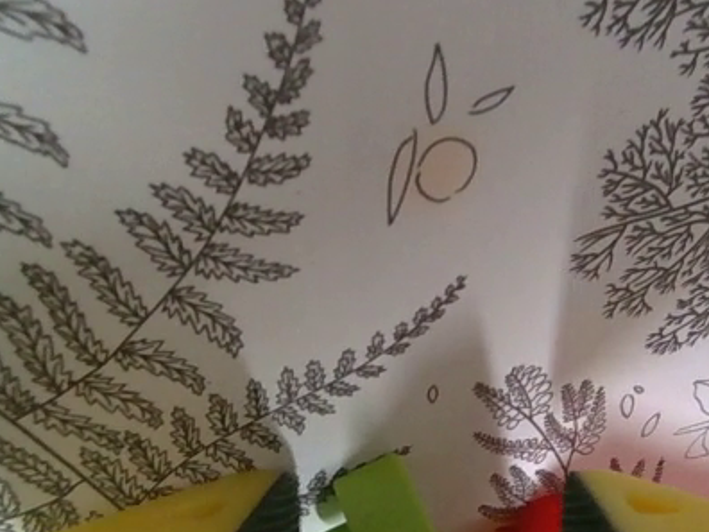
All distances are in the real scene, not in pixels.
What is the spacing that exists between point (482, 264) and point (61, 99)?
4.8 centimetres

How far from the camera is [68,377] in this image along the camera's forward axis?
0.236ft

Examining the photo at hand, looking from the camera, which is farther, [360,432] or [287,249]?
[360,432]

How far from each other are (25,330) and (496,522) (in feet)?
0.272

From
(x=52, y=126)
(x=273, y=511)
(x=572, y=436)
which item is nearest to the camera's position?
(x=52, y=126)

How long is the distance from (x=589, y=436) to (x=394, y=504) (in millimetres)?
40

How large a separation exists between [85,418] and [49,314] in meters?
0.014

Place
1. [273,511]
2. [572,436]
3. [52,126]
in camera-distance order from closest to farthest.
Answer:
[52,126]
[273,511]
[572,436]

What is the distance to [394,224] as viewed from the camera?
75 millimetres

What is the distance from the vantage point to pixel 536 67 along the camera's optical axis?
6.9 centimetres

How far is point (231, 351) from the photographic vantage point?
77 millimetres

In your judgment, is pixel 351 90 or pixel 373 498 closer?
pixel 351 90

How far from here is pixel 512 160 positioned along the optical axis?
0.246 feet

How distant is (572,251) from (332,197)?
34 mm

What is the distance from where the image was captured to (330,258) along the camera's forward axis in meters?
0.074

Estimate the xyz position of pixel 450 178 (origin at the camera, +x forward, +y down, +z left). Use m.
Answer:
(0.074, -0.009, -0.010)

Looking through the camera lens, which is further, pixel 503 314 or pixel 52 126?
pixel 503 314

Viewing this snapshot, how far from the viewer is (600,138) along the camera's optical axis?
77mm

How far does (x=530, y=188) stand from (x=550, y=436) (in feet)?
0.157

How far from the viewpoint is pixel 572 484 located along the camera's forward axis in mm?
84

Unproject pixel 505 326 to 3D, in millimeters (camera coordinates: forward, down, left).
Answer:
(90, 8, -20)

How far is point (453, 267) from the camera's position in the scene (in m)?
0.081

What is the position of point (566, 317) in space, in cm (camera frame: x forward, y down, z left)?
(9.3, 0.7, -2.9)
